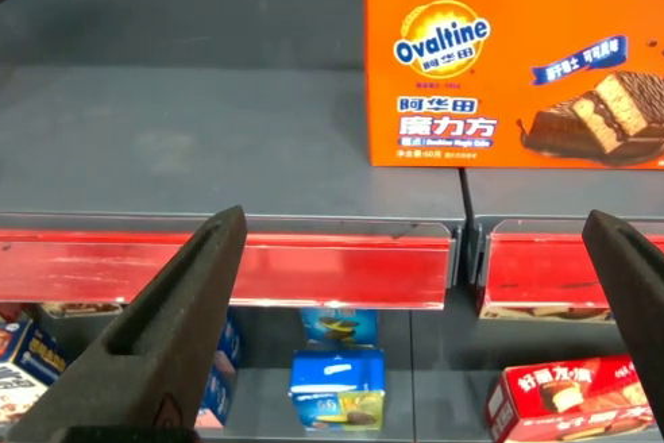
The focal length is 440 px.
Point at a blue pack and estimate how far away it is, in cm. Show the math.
Pixel: (339, 377)
Edges: (290, 390), (383, 390)
Size in the image = 383 - 290 = 93 px
True size ≈ 9.9 cm
Depth = focal length · true size / size in the image = 440 · 9.9 / 93 = 46.8 cm
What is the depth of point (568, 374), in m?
0.489
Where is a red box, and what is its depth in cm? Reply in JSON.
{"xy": [560, 400], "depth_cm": 47.5}
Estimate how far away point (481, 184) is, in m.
0.235
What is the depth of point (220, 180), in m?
0.240
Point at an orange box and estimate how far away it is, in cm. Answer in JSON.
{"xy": [570, 80], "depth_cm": 20.2}
